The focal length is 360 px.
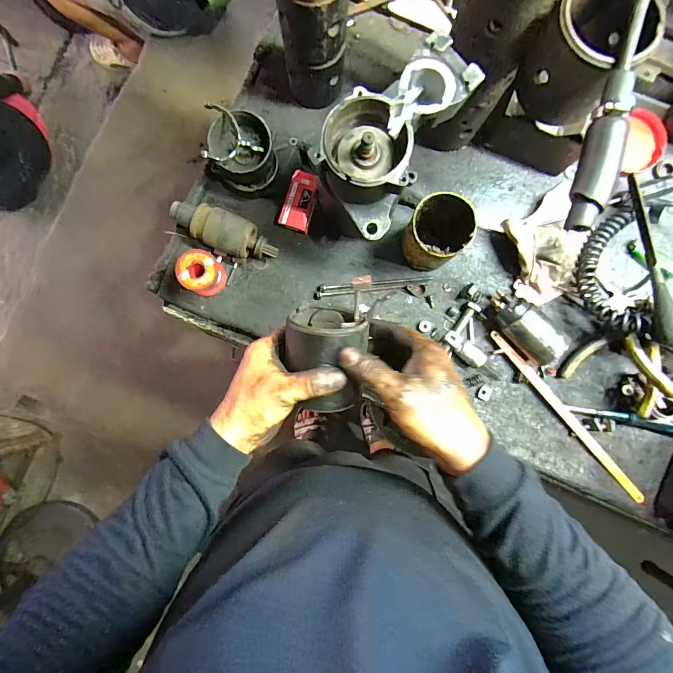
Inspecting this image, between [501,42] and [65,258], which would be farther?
[65,258]

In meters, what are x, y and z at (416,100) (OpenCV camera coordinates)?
(0.084, -0.248, 0.375)

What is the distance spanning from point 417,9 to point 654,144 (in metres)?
0.380

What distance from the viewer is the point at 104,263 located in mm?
1185

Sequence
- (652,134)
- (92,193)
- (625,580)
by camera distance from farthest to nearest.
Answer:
(92,193), (652,134), (625,580)

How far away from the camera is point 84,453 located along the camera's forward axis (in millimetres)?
1156

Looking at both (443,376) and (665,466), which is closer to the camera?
(443,376)

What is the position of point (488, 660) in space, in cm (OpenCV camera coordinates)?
(8.8, 18.7, 20.6)

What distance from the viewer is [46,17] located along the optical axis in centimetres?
130.2

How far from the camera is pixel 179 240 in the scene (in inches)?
20.09

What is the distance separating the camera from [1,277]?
4.456ft

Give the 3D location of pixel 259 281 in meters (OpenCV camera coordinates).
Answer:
(-0.112, -0.081, 0.521)

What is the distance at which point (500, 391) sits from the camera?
513 millimetres

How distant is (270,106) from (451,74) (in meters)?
0.289

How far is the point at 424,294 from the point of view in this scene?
1.697ft

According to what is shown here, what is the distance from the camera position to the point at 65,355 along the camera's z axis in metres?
1.193

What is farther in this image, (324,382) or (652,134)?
(652,134)

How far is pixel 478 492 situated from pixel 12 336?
1.477 meters

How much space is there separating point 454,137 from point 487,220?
0.121m

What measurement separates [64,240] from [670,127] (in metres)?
1.508

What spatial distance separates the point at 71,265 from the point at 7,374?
0.404 metres

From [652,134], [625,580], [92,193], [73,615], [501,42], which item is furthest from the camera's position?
[92,193]

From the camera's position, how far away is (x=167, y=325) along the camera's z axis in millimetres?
1256
